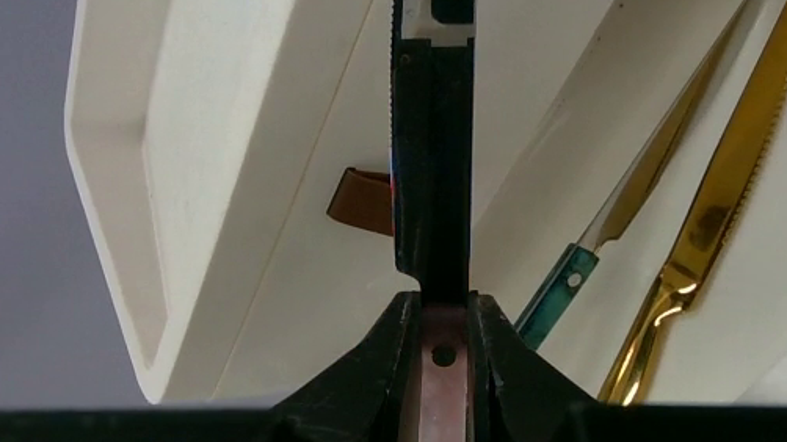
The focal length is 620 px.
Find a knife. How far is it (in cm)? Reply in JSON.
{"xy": [734, 168], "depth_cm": 22.5}
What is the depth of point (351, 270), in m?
0.234
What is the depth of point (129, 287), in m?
0.283
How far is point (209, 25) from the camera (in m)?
0.249
